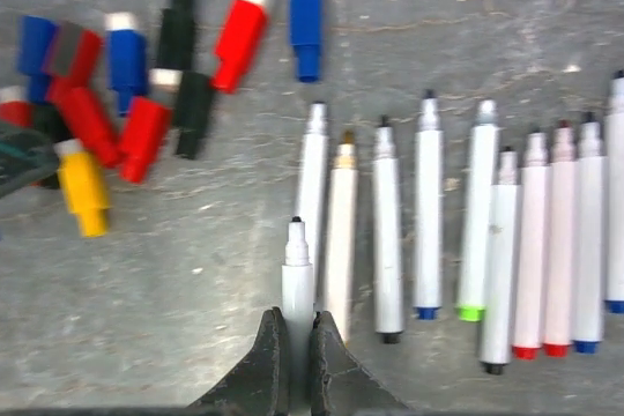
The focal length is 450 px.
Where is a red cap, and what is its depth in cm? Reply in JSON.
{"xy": [245, 24], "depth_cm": 17.2}
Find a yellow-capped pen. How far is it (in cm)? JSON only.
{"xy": [81, 178], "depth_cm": 18.8}
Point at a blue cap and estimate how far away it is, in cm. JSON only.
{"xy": [587, 348], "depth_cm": 16.2}
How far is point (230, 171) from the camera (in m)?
0.189
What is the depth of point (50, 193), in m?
0.204
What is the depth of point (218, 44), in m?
0.174
